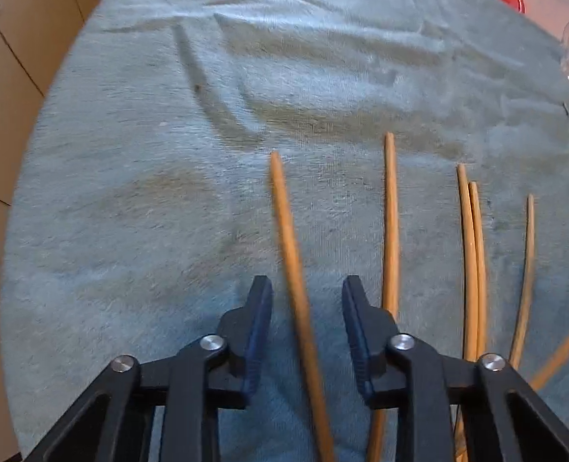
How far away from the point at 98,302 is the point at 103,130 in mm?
93

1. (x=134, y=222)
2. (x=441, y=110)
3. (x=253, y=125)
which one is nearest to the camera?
(x=134, y=222)

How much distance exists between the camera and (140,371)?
0.240 feet

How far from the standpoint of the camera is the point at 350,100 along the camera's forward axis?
0.169 metres

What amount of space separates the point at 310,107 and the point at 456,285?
0.442ft

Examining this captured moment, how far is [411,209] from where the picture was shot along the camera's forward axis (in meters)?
0.159

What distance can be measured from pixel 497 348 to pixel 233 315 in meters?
0.168

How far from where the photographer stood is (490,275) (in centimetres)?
15.9

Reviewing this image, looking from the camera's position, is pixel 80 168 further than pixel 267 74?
No

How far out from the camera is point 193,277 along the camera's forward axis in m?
0.135

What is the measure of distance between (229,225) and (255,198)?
1.9 centimetres

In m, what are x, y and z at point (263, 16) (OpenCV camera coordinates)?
(-0.018, -0.153, 0.176)

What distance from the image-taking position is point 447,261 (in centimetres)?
15.6

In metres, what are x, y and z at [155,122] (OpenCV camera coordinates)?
(-0.072, -0.058, 0.148)

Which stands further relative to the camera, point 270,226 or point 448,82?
point 448,82

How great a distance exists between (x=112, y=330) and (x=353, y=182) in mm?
145

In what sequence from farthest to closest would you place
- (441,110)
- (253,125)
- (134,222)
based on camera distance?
(441,110)
(253,125)
(134,222)

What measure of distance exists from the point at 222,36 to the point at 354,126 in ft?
0.353

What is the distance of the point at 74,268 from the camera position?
0.125 meters

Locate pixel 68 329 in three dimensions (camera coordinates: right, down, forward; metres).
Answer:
(-0.109, 0.052, 0.118)

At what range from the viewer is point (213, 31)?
0.549 feet

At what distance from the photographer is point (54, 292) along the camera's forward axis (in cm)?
12.0

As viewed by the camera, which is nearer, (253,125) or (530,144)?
(253,125)
